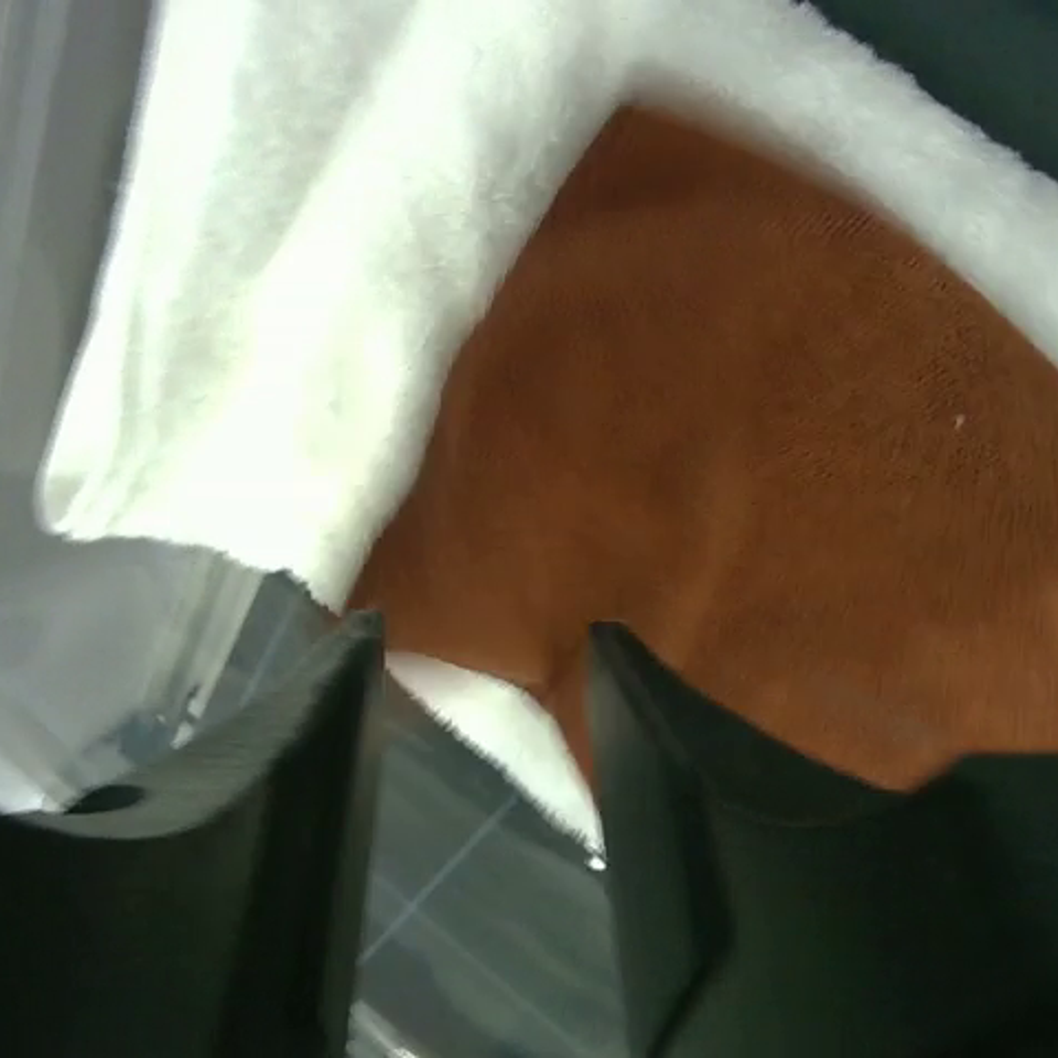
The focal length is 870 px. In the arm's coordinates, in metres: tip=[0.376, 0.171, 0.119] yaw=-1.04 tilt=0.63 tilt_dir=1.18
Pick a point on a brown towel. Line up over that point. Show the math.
Brown towel: pixel (737, 428)
Spot straight below the gripper: (597, 521)
Offset right in the picture ≈ 0.030 m
Offset up in the picture ≈ 0.025 m
Picture right, in the arm's axes = (cos(yaw), sin(yaw)) = (cos(-1.04), sin(-1.04)) = (0.506, -0.862)
Picture up, in the arm's axes = (-sin(yaw), cos(yaw)) = (0.862, 0.506)
Move = offset right × picture right + offset up × picture up = 0.030 × (0.506, -0.862) + 0.025 × (0.862, 0.506) = (0.037, -0.013) m
New position = tip + move = (0.376, 0.171) + (0.037, -0.013) = (0.413, 0.158) m
Distance to move = √(0.037² + (-0.013)²) = 0.039 m
Lined up before moving (within 0.02 m)? 0.039 ≥ 0.02, so no
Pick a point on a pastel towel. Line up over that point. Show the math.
Pastel towel: pixel (344, 166)
Spot straight below the gripper: (597, 521)
Offset right in the picture ≈ -0.048 m
Offset up in the picture ≈ 0.077 m
Picture right, in the arm's axes = (cos(yaw), sin(yaw)) = (cos(-1.04), sin(-1.04)) = (0.506, -0.862)
Picture up, in the arm's axes = (-sin(yaw), cos(yaw)) = (0.862, 0.506)
Move = offset right × picture right + offset up × picture up = -0.048 × (0.506, -0.862) + 0.077 × (0.862, 0.506) = (0.042, 0.080) m
New position = tip + move = (0.376, 0.171) + (0.042, 0.080) = (0.418, 0.251) m
Distance to move = √(0.042² + 0.080²) = 0.090 m
Lined up before moving (within 0.02 m)? 0.090 ≥ 0.02, so no
